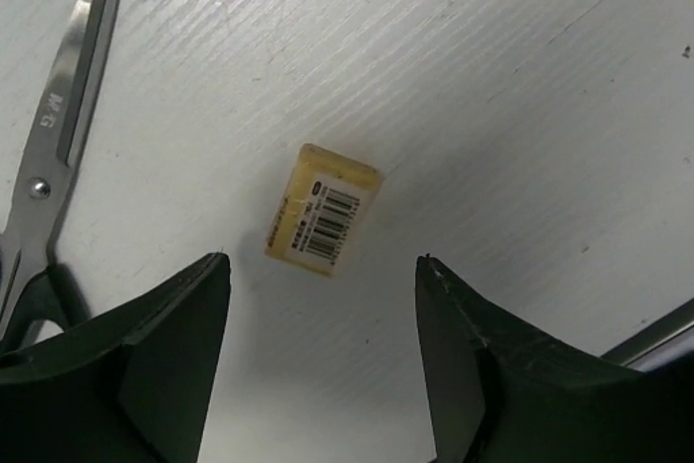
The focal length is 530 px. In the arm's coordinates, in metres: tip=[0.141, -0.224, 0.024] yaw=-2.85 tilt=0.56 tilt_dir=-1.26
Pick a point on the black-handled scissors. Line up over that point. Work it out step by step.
Black-handled scissors: pixel (7, 274)
Spot straight below the gripper: (320, 265)
Error right in the picture ≈ -0.100 m
Error up in the picture ≈ -0.010 m
Picture right, in the arm's axes = (cos(yaw), sin(yaw)) = (cos(-2.85), sin(-2.85)) = (-0.958, -0.287)
Picture up, in the arm's axes = (-sin(yaw), cos(yaw)) = (0.287, -0.958)
Move = error right × picture right + error up × picture up = -0.100 × (-0.958, -0.287) + (-0.010) × (0.287, -0.958) = (0.093, 0.038) m
Target = tip + move = (0.141, -0.224) + (0.093, 0.038) = (0.234, -0.186) m
Length of the move = √(0.093² + 0.038²) = 0.100 m
Lined up to begin with (within 0.02 m)? 0.100 ≥ 0.02, so no
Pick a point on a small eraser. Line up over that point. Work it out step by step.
Small eraser: pixel (332, 188)
Spot straight below the gripper: (320, 265)
Error right in the picture ≈ 0.004 m
Error up in the picture ≈ 0.023 m
Picture right, in the arm's axes = (cos(yaw), sin(yaw)) = (cos(-2.85), sin(-2.85)) = (-0.958, -0.287)
Picture up, in the arm's axes = (-sin(yaw), cos(yaw)) = (0.287, -0.958)
Move = error right × picture right + error up × picture up = 0.004 × (-0.958, -0.287) + 0.023 × (0.287, -0.958) = (0.003, -0.023) m
Target = tip + move = (0.141, -0.224) + (0.003, -0.023) = (0.144, -0.247) m
Length of the move = √(0.003² + (-0.023)²) = 0.023 m
Lined up to begin with (within 0.02 m)? 0.023 ≥ 0.02, so no
